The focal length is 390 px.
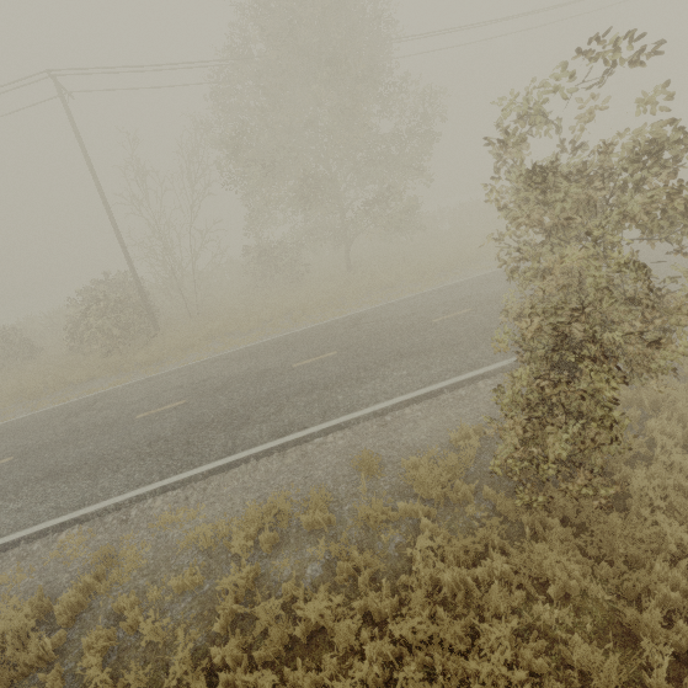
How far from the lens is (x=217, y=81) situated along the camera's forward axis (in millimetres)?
18770

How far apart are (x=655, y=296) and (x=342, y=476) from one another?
628 cm

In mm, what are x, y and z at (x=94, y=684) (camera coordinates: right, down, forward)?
(-3471, 4717, 5451)

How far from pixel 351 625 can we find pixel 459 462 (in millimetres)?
3191

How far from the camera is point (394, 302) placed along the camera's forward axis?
54.8 feet

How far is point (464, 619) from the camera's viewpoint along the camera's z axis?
538 centimetres

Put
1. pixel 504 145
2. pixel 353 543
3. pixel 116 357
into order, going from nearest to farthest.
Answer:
pixel 504 145
pixel 353 543
pixel 116 357

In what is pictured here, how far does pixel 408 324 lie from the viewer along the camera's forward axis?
1385 cm

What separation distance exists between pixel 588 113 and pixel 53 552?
11.6m

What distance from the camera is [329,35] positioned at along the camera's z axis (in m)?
16.5

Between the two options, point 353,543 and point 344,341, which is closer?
point 353,543

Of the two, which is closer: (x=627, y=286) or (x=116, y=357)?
(x=627, y=286)

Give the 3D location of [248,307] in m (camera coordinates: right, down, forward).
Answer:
(-5.43, -2.08, 21.87)

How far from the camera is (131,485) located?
8946 mm

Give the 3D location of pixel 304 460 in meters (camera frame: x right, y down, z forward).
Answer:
(-0.89, 2.57, 8.73)

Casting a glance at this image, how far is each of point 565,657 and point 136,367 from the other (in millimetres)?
17043

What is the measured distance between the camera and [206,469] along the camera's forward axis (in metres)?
8.95

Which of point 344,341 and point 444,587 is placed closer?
point 444,587

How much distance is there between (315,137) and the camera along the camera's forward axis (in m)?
20.5

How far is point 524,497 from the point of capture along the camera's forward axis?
19.5ft

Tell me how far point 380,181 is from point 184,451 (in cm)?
1596

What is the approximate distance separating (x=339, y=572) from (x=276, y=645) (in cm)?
128

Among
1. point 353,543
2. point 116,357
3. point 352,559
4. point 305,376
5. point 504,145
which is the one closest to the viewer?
point 504,145
